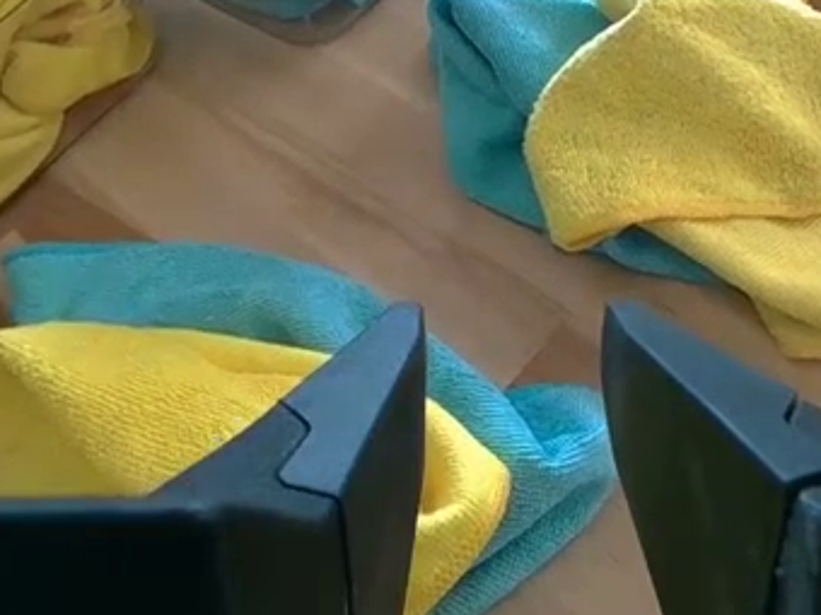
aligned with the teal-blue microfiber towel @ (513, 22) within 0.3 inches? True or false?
false
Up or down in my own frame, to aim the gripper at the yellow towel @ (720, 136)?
down
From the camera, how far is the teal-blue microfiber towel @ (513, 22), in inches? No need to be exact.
13 inches
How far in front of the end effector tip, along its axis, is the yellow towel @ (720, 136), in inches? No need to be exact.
8 inches
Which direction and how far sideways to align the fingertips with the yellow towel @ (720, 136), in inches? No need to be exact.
right: 4 inches
